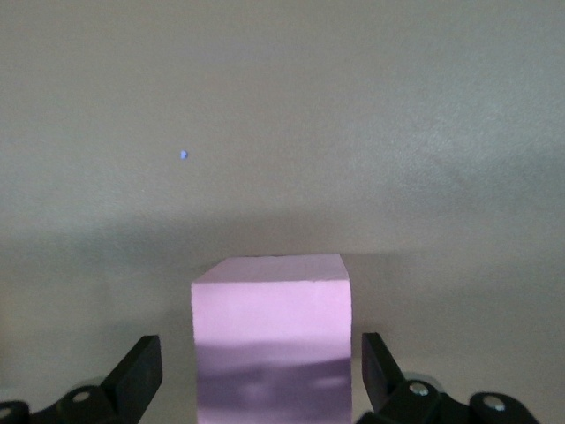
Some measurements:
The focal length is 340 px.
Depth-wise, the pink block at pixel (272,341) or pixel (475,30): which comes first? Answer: the pink block at pixel (272,341)
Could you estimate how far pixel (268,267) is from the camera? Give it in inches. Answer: 6.4 in
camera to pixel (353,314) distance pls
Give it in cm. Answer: 19.1 cm
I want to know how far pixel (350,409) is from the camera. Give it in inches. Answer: 5.2 in
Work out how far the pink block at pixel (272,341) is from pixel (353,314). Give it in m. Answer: 0.072 m
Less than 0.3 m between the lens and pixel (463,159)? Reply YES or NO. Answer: YES
